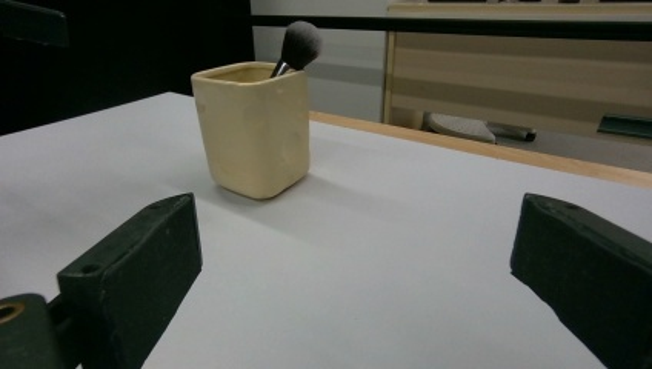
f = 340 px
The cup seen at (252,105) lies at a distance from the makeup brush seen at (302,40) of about 7.4 centimetres.
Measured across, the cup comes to 9.8 centimetres.
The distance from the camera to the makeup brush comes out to 28.2 centimetres.
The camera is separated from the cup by 26.0 centimetres.
